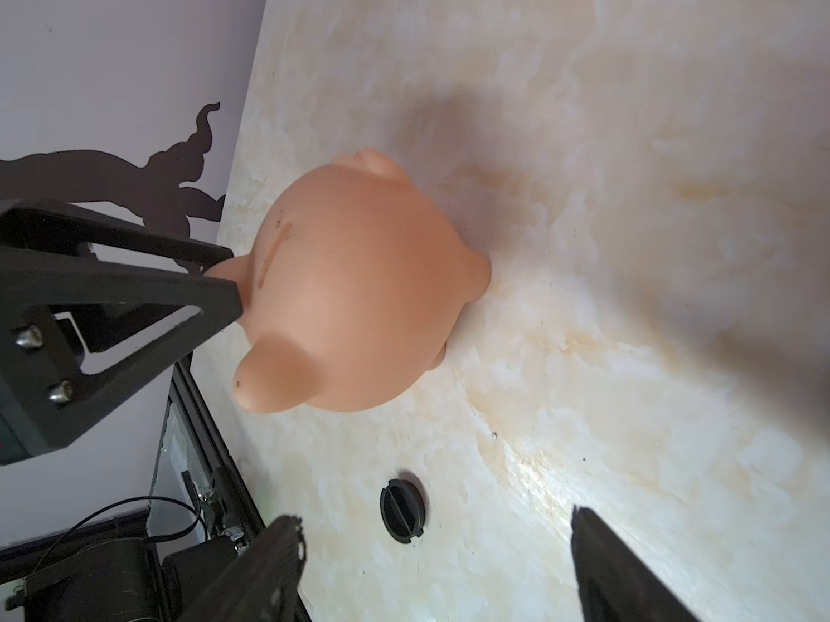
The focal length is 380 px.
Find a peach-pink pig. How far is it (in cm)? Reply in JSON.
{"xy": [359, 283], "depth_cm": 14.4}
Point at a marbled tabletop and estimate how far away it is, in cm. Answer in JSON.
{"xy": [665, 173], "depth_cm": 15.2}
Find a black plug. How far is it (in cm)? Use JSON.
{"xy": [403, 507], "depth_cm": 23.5}
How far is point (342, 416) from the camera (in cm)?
28.7
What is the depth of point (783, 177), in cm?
12.8
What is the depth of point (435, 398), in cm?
22.7
